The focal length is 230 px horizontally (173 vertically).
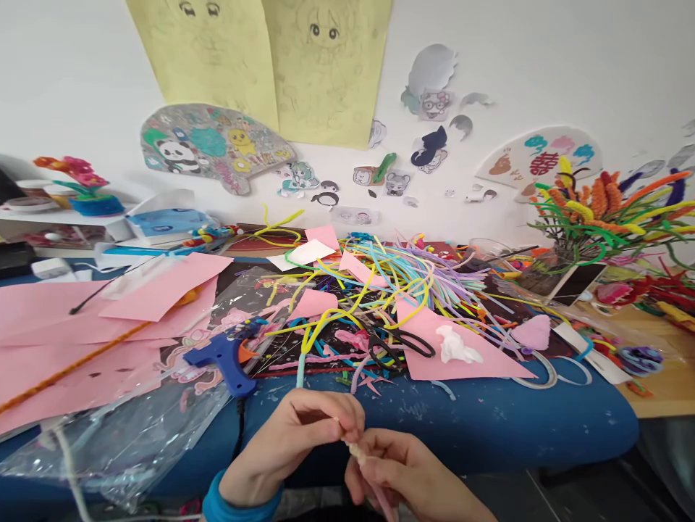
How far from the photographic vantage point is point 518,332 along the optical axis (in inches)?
14.58

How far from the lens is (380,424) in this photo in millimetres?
259

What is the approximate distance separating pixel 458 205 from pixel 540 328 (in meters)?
0.459

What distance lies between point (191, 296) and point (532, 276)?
2.526 ft

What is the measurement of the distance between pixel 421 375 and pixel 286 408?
0.602 ft

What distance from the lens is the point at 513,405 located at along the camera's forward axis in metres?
0.280

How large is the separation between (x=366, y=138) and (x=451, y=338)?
565 millimetres

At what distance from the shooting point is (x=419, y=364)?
12.36 inches

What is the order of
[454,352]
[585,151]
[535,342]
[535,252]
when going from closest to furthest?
[454,352] < [535,342] < [585,151] < [535,252]

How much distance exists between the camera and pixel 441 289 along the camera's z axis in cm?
45.3

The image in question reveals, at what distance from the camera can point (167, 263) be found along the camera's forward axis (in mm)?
493

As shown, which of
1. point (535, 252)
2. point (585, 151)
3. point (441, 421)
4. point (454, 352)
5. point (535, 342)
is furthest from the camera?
point (535, 252)

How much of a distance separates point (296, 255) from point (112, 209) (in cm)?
42.6

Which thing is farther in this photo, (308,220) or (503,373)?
(308,220)

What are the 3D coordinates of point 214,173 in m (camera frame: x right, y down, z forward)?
(-0.312, -0.274, 0.587)

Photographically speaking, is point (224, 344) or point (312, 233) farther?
point (312, 233)

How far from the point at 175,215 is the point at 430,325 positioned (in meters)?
0.644

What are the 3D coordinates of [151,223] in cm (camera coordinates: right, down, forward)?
(-42.6, -10.9, 55.1)

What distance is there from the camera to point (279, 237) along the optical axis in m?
0.657

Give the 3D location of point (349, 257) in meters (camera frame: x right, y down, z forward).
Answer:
(0.007, -0.009, 0.497)

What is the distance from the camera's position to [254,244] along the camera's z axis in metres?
0.628

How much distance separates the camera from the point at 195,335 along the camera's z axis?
346 mm

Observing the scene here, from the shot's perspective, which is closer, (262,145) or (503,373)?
(503,373)
